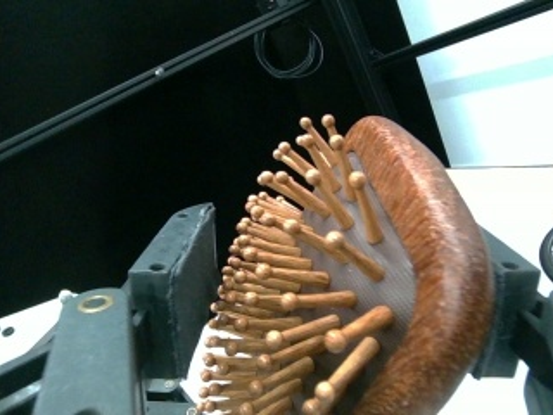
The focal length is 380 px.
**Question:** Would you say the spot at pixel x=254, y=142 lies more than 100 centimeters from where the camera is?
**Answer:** Yep.

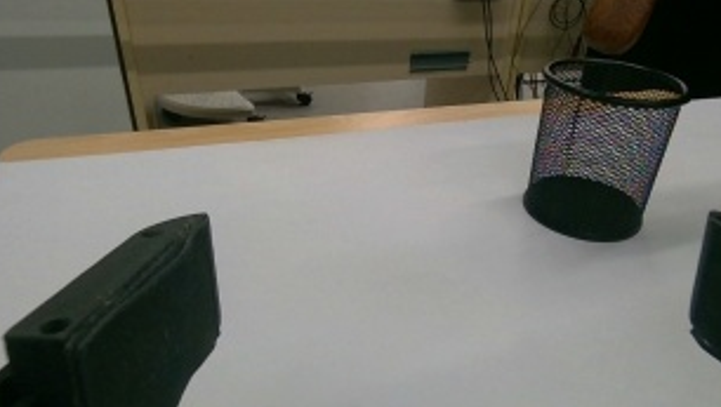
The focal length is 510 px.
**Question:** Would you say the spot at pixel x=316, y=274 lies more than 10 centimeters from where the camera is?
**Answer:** Yep.

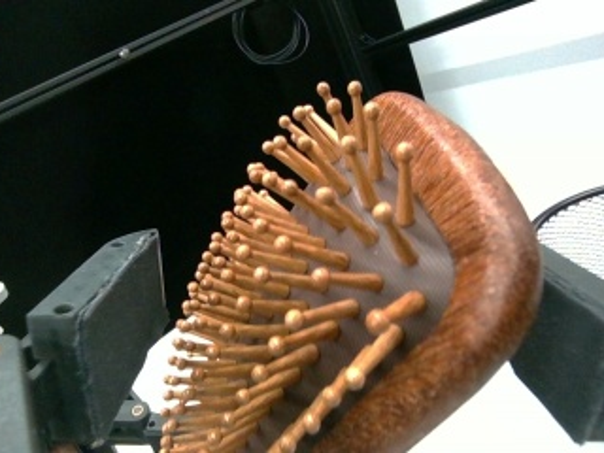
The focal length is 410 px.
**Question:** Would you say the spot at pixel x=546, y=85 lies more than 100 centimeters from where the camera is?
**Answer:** Yep.

